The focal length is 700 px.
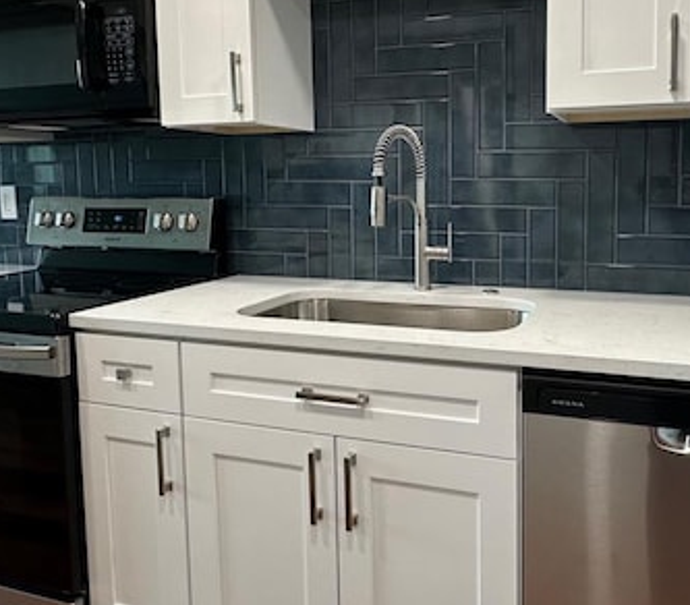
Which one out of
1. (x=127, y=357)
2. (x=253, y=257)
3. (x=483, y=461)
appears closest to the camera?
(x=483, y=461)

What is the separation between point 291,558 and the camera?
1.61 meters

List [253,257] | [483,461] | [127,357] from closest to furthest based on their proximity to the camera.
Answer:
[483,461] → [127,357] → [253,257]

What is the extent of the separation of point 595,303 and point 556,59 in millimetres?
601

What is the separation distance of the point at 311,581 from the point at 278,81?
1.26m

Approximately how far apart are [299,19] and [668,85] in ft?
3.43

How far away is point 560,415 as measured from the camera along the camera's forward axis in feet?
4.35

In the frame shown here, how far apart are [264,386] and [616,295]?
3.07ft

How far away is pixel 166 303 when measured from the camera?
1808 mm

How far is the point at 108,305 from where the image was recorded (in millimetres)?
1764

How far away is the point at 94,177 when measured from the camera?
2.44m

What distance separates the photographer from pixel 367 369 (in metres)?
1.45

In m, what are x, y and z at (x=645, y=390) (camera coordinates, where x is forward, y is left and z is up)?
(1.26, -0.52, -0.15)

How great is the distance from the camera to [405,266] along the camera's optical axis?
2.08 meters

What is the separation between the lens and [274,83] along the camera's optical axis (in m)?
1.90

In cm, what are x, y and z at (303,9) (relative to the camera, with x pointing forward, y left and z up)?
(201, 12, 87)

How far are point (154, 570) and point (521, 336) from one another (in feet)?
3.46

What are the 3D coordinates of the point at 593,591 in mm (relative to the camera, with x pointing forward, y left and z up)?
(1369, -452, -521)

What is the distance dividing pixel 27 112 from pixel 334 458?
139 cm

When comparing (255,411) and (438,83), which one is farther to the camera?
(438,83)

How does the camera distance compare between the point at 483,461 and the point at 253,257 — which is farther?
the point at 253,257

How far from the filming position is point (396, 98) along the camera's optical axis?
1997mm

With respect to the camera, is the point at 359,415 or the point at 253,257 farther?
the point at 253,257
